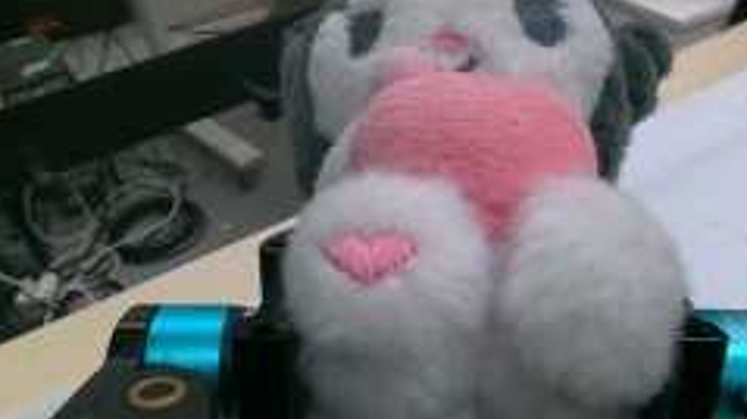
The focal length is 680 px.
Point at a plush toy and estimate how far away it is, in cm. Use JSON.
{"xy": [486, 276], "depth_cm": 6.9}
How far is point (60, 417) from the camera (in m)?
0.073
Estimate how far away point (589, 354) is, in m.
0.066
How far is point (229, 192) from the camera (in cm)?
178.4
